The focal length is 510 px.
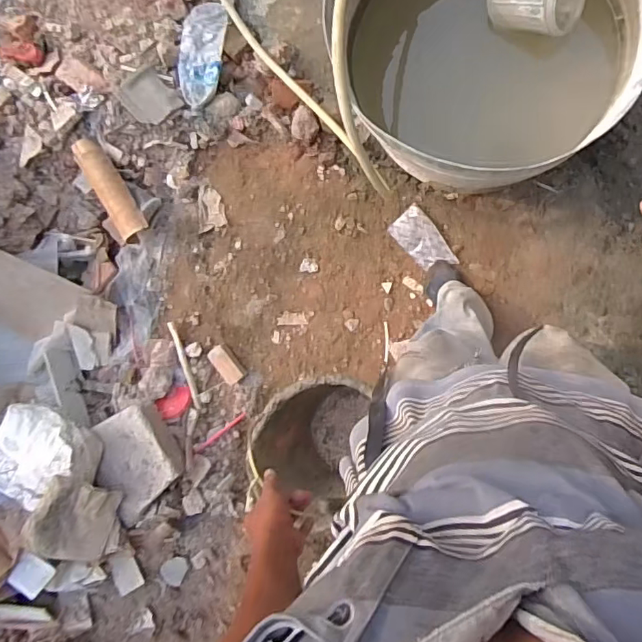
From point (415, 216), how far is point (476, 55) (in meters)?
0.447

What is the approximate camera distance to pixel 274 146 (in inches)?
53.64

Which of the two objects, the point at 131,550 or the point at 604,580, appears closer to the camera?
the point at 604,580

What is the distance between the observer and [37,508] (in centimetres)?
140.7

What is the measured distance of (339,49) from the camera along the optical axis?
2.711 ft

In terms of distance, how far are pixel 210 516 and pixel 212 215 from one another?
2.656 feet

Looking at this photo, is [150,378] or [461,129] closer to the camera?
[461,129]

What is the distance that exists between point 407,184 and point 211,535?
3.544 ft

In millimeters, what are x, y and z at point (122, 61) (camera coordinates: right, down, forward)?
(-510, -697, 1364)

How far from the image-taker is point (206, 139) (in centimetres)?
139.2

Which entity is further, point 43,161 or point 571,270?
point 43,161

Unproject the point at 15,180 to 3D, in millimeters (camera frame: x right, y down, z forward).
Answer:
(-776, -390, 1449)

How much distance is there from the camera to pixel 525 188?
1.176 meters

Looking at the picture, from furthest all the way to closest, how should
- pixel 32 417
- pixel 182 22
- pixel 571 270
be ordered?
pixel 32 417 > pixel 182 22 > pixel 571 270

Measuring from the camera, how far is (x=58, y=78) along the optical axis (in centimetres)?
141.3

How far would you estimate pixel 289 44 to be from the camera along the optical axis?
128.3 centimetres

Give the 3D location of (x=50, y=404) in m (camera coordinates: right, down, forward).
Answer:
(-0.674, 0.186, 1.518)

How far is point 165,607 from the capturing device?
159.3 cm

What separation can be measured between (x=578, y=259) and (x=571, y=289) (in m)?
0.079

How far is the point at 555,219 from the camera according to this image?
1165mm

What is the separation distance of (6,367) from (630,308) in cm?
162.4

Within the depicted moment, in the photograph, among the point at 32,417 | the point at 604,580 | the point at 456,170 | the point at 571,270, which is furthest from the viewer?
the point at 32,417

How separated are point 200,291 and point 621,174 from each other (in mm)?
1139
